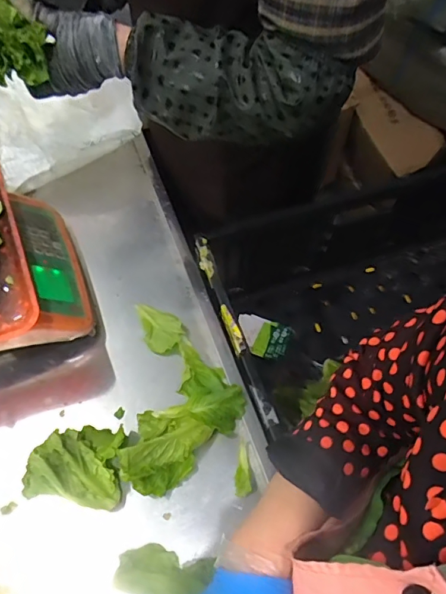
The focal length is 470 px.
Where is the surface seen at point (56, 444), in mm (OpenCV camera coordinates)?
(-191, 171, 518)

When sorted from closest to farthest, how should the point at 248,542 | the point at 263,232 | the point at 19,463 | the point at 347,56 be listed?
the point at 248,542 → the point at 347,56 → the point at 19,463 → the point at 263,232

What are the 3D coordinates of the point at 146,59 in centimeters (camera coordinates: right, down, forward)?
(-7.7, -23.9, 52.6)

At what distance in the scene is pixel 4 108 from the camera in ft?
2.74

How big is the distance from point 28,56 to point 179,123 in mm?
159

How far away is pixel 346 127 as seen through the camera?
1340 mm

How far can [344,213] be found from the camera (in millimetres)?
784

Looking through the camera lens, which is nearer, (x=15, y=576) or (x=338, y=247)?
(x=15, y=576)

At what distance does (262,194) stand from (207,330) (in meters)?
0.25

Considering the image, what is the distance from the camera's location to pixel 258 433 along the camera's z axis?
1.910 ft

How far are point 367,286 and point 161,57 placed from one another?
58.2 cm

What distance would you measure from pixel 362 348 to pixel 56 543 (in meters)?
0.44

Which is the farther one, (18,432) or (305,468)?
(18,432)

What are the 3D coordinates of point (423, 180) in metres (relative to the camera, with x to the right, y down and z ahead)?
(0.355, -0.198, 0.850)

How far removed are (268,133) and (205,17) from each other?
14.8 cm

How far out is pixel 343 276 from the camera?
93.8cm

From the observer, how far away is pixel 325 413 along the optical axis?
1.274ft

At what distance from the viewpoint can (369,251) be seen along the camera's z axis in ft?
3.11

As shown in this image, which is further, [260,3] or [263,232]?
[263,232]

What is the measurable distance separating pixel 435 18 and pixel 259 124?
810 millimetres

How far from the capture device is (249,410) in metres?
0.60

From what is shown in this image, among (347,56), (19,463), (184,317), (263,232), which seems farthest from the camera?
(263,232)

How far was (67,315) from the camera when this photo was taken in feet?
2.06
